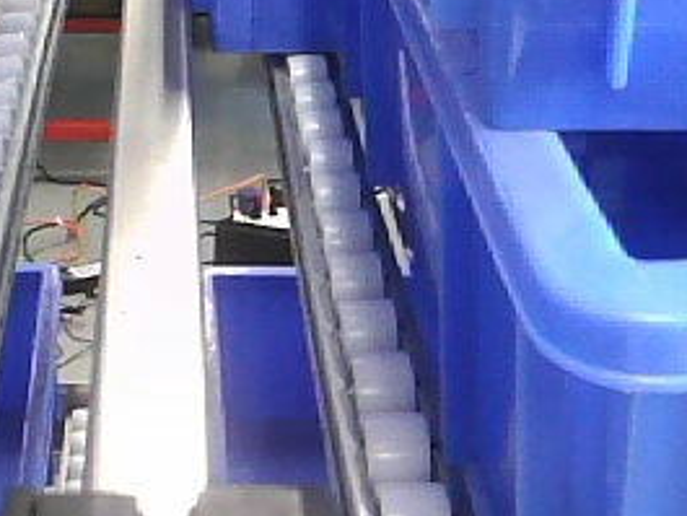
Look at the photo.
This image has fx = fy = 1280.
[INFO] point (x=260, y=45) z distance from camera: 73 centimeters
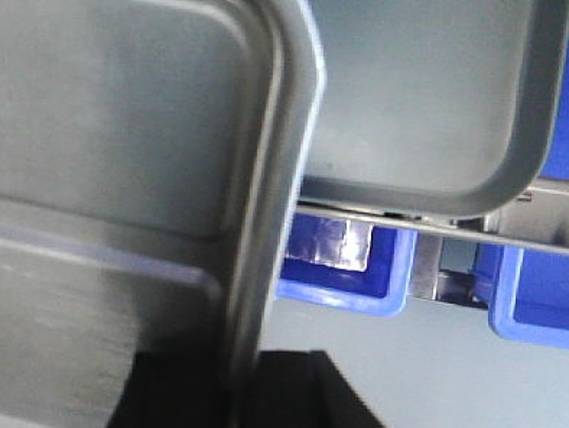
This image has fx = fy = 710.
[INFO] point (x=429, y=86) z distance from camera: 29 centimeters
